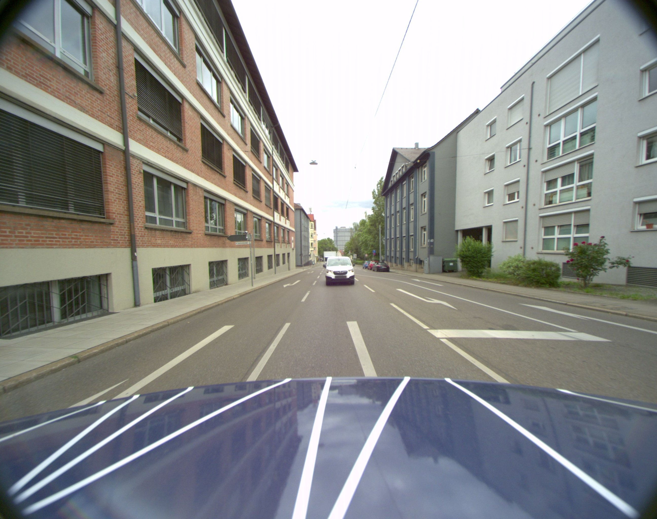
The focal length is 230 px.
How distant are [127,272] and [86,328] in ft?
6.80

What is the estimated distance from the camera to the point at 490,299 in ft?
32.0

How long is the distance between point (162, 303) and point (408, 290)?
37.5 feet

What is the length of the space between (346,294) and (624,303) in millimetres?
10001

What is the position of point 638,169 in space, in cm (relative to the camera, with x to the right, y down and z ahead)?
(1297, -387, 968)

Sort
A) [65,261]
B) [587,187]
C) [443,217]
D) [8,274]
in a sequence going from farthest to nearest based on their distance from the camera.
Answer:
1. [443,217]
2. [587,187]
3. [65,261]
4. [8,274]

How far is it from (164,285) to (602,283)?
780 inches

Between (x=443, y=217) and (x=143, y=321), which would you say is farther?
(x=443, y=217)

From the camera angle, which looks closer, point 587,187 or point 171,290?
point 171,290

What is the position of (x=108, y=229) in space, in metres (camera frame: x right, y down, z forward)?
(-6.44, -0.93, 6.72)

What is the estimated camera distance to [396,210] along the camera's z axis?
1423 inches

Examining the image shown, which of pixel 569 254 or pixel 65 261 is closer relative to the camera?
pixel 65 261

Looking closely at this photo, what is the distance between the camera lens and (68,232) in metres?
5.69

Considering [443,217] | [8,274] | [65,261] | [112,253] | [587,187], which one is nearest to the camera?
[8,274]

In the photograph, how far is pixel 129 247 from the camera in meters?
7.27

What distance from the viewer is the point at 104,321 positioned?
6391 mm

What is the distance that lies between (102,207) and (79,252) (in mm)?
1492

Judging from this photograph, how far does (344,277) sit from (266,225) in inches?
498

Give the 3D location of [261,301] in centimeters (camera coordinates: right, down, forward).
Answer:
(-294, 170, 1000)

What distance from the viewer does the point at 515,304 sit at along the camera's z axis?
8778 millimetres

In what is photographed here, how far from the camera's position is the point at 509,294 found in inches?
424

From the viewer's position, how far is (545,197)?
14.1 meters

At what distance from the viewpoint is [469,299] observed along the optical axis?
31.7 feet
